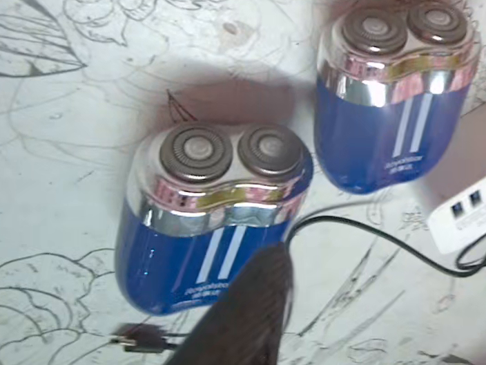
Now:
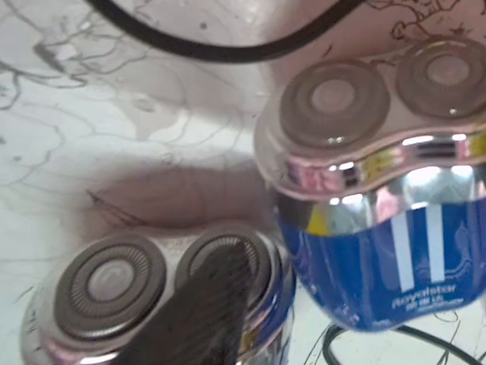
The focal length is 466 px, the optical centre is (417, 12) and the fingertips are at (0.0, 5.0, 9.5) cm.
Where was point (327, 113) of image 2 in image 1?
[372, 34]
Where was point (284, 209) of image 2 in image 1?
[337, 90]
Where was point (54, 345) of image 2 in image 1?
[164, 182]
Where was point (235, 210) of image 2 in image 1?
[263, 116]
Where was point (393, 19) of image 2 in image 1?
out of view
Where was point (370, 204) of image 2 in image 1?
[391, 90]
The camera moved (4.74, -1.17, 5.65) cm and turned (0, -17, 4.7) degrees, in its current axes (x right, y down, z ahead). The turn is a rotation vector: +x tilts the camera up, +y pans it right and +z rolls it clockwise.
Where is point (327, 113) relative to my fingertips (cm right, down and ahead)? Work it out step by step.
Match in image 1: (372, 34)
Lens distortion: small
Corrected for the turn = (372, 34) rotated by (0, 17, -4.7) degrees = (514, 32)
Disparity in x = 514 - 327 = 187 px
Pixels from centre = 514 - 417 = 97 px
Depth = (focal length * move right - pixels from centre * move ahead) / disparity = (466 * 4.74 - 97 * 5.65) / 187 = (2208.84 - 548.05) / 187 = 1660.79 / 187 = 8.9 cm
Right of the camera = (x - centre x) * depth / focal length = (327 - 417) * 8.9 / 466 = -1.7 cm
Down from the camera = (y - centre y) * depth / focal length = (113 - 12) * 8.9 / 466 = 1.9 cm
Offset = (right, down, depth) - fingertips = (-1.7, 1.9, 8.9) - (0.0, 5.0, 9.5) = (-1.7, -3.1, -0.6) cm
If I closed now, would that point be between the fingertips? no
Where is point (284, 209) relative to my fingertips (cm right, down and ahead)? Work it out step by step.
Match in image 1: (337, 90)
Lens distortion: small
Corrected for the turn = (337, 90) rotated by (0, 17, -4.7) degrees = (483, 90)
Disparity in x = 483 - 284 = 199 px
Pixels from centre = 483 - 417 = 66 px
Depth = (focal length * move right - pixels from centre * move ahead) / disparity = (466 * 4.74 - 66 * 5.65) / 199 = (2208.84 - 372.9) / 199 = 1835.94 / 199 = 9.2 cm
Right of the camera ~ -2.6 cm
Down from the camera ~ 3.7 cm
Offset = (right, down, depth) - fingertips = (-2.6, 3.7, 9.2) - (0.0, 5.0, 9.5) = (-2.6, -1.3, -0.3) cm
If I closed now, would that point be between the fingertips? maybe
